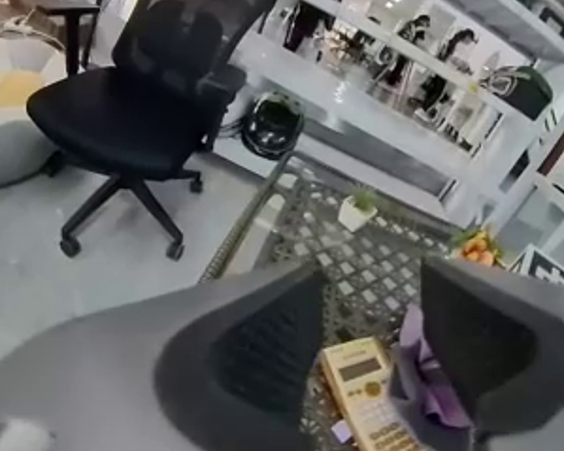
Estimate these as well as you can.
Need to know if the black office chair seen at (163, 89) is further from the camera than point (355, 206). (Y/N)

Y

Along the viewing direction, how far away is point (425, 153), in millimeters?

1247 millimeters

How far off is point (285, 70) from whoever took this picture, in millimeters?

1257 millimeters

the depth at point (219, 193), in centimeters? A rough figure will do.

147 centimeters

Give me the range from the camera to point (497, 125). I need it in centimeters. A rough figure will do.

150 centimeters

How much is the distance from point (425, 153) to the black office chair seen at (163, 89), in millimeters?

1220 millimeters

